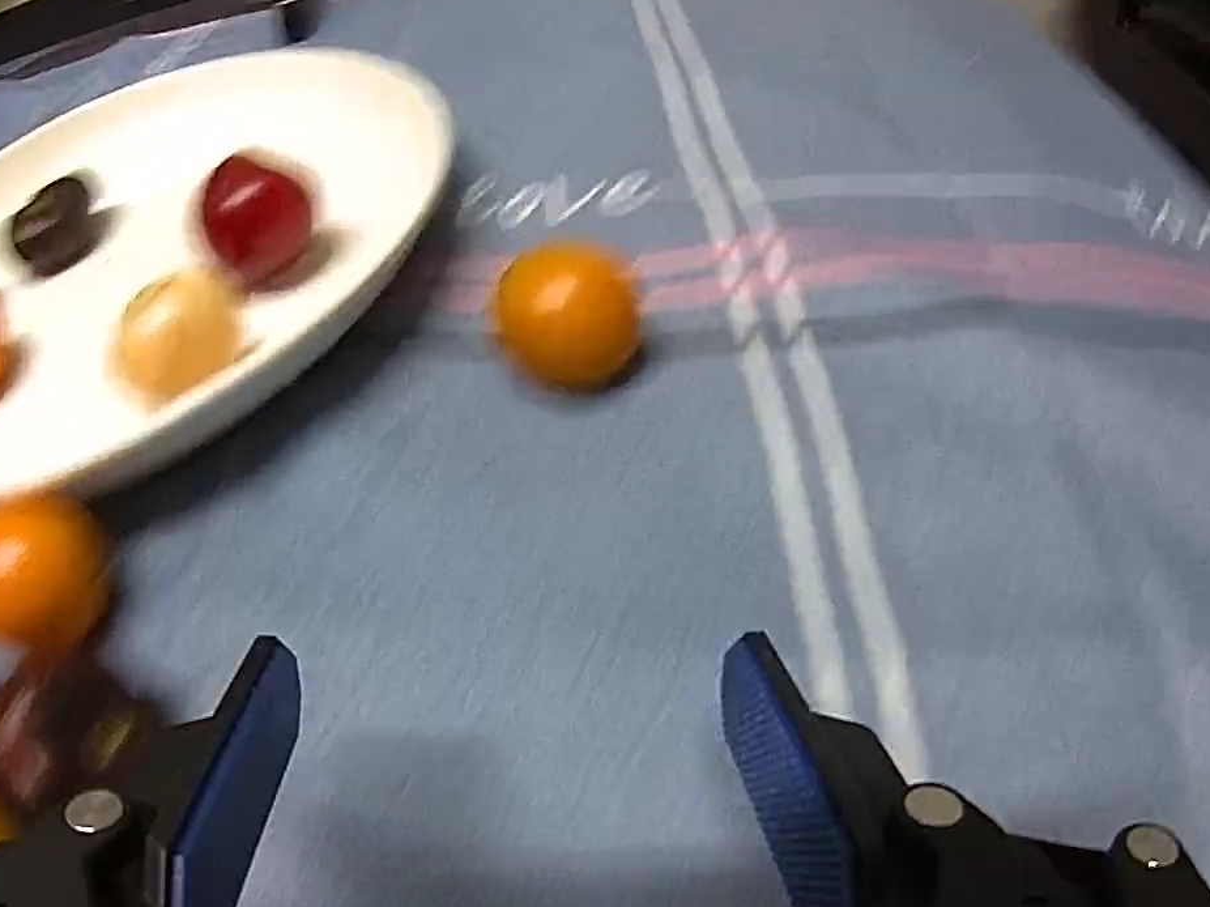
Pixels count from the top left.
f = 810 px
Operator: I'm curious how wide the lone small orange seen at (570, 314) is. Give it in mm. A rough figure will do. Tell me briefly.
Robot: Around 38 millimeters across.
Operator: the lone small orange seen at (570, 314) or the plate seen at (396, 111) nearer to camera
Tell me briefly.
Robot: Looks like the lone small orange.
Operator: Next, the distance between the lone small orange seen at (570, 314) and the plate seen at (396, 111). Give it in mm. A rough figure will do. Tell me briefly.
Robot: About 137 millimeters, straight-line.
